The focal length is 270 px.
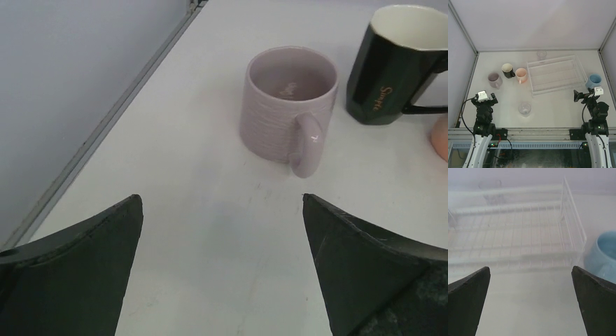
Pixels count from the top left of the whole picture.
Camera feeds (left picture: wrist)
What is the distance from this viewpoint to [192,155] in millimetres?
317

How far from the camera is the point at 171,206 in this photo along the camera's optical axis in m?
0.281

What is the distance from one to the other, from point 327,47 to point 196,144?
27.3cm

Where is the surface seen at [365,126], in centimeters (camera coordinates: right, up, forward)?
(17.0, 5.1, 32.9)

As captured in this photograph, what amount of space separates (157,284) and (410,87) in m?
0.310

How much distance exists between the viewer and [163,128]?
13.57 inches

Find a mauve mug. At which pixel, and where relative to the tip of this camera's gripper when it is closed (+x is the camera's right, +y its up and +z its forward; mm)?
(289,105), offset (59, 75, 94)

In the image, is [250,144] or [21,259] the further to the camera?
[250,144]

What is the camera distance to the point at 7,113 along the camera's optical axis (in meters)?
0.279

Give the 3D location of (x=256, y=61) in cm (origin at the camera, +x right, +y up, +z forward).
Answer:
(3.0, 10.9, 27.6)

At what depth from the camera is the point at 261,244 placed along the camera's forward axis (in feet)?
0.831

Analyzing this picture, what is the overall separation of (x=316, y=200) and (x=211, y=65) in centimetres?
33.8

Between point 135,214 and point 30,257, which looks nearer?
point 30,257

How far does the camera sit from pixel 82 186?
0.301 meters

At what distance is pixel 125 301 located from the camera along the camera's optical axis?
23.1 cm

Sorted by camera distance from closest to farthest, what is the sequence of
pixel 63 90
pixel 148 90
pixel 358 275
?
pixel 358 275 → pixel 63 90 → pixel 148 90

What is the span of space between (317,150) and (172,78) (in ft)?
0.842

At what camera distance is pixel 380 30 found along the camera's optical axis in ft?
0.927

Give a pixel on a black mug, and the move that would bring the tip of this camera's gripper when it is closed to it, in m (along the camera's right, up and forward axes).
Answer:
(392,67), offset (0.163, 0.116, 0.112)
